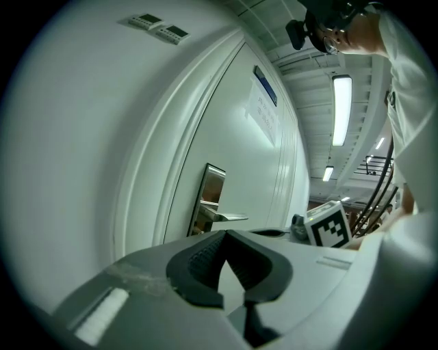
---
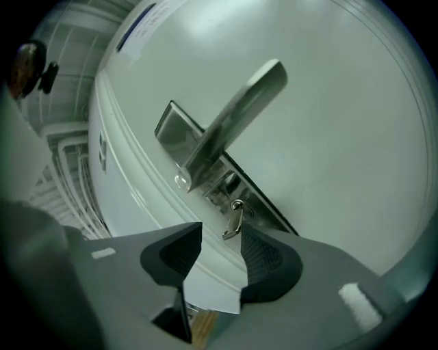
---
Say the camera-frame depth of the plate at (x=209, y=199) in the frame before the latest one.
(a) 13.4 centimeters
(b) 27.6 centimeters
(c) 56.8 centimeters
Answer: (b)
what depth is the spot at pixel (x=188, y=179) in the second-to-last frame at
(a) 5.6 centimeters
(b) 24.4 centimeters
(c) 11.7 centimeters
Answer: (b)
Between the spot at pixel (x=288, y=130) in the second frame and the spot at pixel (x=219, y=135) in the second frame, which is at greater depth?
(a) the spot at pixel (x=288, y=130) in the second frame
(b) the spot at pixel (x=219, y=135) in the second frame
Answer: (a)
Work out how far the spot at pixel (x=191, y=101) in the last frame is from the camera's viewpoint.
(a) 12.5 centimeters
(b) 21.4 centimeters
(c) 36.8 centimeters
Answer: (a)
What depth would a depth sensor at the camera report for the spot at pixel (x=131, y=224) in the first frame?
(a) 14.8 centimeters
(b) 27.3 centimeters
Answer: (a)
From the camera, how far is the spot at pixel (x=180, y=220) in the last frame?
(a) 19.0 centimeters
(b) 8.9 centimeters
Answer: (a)
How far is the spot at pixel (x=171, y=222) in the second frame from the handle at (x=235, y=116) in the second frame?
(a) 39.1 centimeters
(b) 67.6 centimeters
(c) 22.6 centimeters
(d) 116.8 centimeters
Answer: (c)
